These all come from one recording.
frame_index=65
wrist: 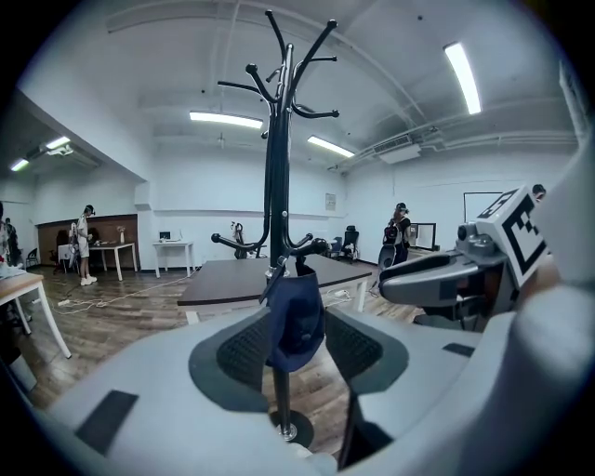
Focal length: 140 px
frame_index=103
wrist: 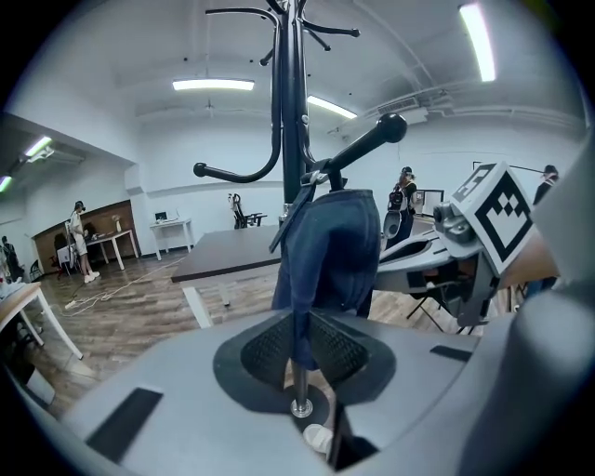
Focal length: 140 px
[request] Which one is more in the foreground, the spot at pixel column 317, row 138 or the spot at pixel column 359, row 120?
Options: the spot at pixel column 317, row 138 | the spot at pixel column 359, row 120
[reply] the spot at pixel column 359, row 120
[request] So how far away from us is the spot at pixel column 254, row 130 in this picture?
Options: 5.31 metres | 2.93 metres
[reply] 2.93 metres
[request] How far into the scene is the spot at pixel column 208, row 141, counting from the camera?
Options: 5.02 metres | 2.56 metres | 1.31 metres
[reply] 2.56 metres
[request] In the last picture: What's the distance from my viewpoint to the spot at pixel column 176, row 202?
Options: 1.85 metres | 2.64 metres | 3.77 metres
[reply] 2.64 metres
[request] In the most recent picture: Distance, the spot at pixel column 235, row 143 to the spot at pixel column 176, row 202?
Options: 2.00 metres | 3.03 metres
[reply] 2.00 metres
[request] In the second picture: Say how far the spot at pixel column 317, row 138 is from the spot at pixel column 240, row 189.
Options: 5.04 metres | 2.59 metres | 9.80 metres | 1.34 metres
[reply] 2.59 metres
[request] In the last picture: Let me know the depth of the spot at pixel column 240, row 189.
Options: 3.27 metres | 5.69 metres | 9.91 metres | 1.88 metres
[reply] 3.27 metres
